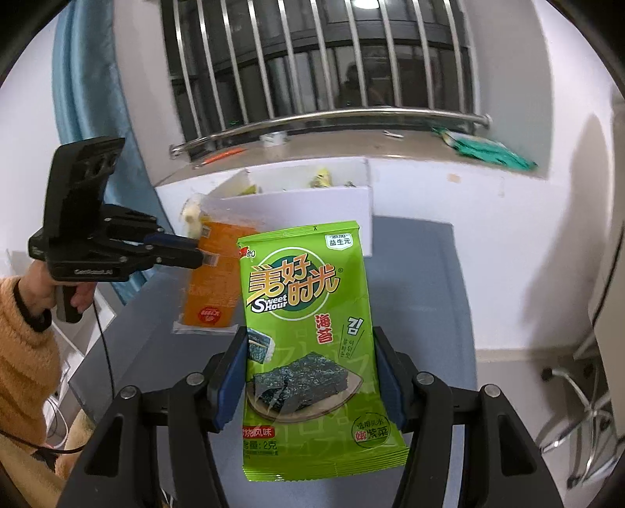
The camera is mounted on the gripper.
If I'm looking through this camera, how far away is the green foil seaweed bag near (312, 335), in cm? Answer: 10.6 centimeters
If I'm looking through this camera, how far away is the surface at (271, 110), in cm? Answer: 82.2 centimeters
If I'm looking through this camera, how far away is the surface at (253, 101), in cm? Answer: 83.0 centimeters
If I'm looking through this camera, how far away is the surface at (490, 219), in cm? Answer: 44.6 centimeters
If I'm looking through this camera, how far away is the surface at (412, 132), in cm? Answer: 75.3 centimeters
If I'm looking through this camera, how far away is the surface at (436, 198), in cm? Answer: 46.4 centimeters
